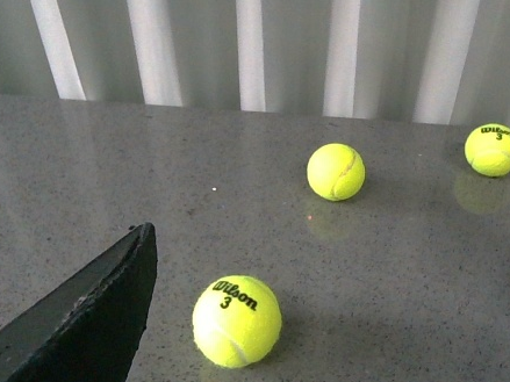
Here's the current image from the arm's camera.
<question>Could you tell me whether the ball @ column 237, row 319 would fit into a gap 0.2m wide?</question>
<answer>Yes</answer>
